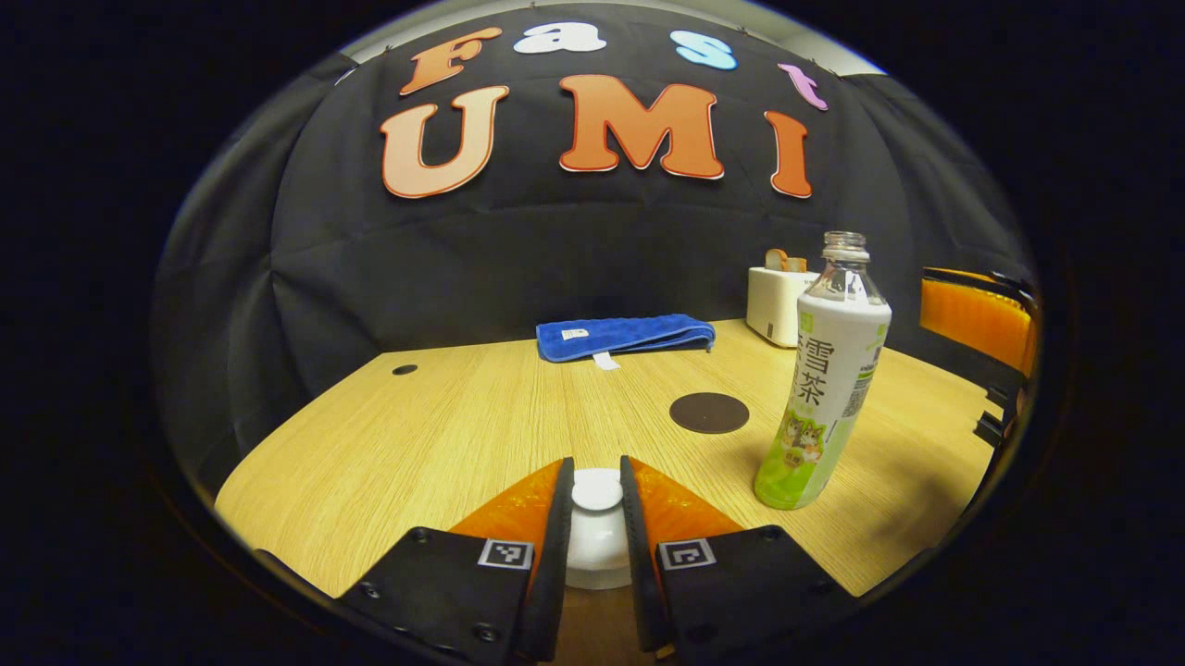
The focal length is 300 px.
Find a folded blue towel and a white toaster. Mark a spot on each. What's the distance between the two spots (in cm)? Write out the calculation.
Folded blue towel: at (623, 336), depth ≈ 58.8 cm
White toaster: at (775, 302), depth ≈ 49.1 cm
Offset across the image ≈ 30.1 cm
Depth offset = 58.8 - 49.1 = 9.7 cm
Straight-line distance = √(offset across the image² + depth offset²) = √(30.1² + 9.7²) = 31.6 cm
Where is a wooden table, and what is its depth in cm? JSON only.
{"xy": [443, 436], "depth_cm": 30.9}
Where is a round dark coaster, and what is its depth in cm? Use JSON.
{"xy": [709, 413], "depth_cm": 32.9}
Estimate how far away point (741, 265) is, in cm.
64.3
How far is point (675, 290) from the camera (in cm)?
66.0
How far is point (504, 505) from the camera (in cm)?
9.4
